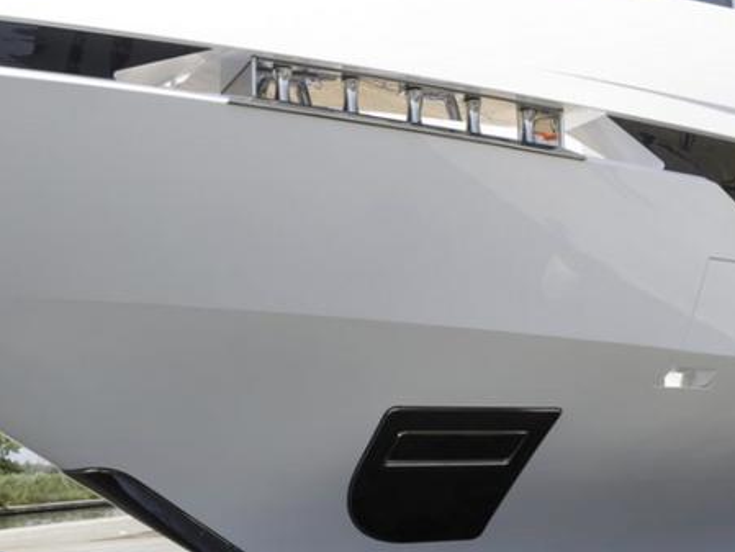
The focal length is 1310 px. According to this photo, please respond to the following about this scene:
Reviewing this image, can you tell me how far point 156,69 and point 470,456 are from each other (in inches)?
88.9

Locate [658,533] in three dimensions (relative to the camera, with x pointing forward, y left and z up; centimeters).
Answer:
(675, -150, -132)

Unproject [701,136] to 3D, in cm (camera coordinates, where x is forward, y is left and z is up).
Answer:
(613, -156, 65)

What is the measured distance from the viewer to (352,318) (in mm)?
5464

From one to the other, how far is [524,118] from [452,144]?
436 mm

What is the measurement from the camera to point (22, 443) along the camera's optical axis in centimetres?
576

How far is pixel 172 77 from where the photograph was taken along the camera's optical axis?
5.11m

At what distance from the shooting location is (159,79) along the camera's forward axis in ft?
16.7

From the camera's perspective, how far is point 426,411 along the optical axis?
227 inches

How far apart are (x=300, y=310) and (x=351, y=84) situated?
95 centimetres

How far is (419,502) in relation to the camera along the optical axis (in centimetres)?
605

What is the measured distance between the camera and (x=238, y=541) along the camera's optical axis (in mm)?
5910

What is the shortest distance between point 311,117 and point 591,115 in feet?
4.47

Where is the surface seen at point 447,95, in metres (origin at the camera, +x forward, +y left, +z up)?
(5.58, -0.34, 0.76)

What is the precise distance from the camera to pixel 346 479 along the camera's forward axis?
5.85m

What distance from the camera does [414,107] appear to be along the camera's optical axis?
17.9ft
